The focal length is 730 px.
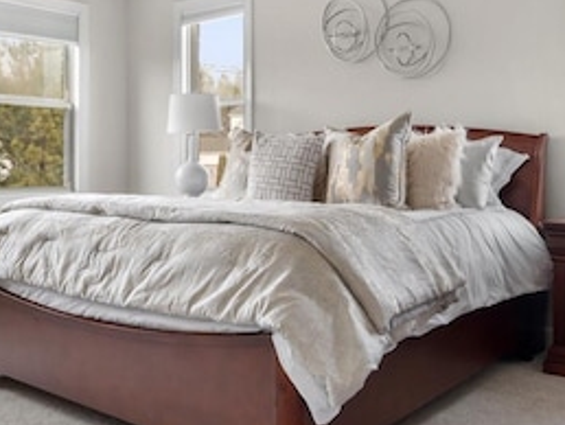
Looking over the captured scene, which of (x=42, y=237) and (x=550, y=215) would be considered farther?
(x=550, y=215)

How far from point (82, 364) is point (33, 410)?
1.17 feet

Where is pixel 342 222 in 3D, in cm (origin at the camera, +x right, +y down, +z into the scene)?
(20, 3, 244)

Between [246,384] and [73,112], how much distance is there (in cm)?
396

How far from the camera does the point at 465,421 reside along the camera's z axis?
2.80 meters

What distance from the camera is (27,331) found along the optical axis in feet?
9.56

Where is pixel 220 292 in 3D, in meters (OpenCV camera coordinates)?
(-0.19, 0.24, 2.22)

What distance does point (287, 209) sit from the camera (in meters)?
2.63

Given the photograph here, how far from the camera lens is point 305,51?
15.8 ft

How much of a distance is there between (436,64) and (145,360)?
2614mm

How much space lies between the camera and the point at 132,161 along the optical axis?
5951 millimetres

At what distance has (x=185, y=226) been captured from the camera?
251cm

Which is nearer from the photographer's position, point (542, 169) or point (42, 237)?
point (42, 237)

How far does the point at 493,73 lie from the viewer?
4054 millimetres

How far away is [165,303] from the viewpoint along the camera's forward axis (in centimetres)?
234

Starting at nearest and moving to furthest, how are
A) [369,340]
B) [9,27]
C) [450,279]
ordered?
1. [369,340]
2. [450,279]
3. [9,27]

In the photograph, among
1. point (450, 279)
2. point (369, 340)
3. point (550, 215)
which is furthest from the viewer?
point (550, 215)

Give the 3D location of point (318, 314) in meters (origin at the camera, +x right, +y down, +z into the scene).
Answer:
(0.10, 0.28, 2.10)

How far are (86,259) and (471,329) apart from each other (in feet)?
5.22

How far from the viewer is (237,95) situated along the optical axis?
5.29m

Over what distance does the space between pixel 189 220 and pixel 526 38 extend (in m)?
2.34

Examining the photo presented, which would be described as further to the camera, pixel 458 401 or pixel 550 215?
pixel 550 215

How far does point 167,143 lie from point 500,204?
9.24ft
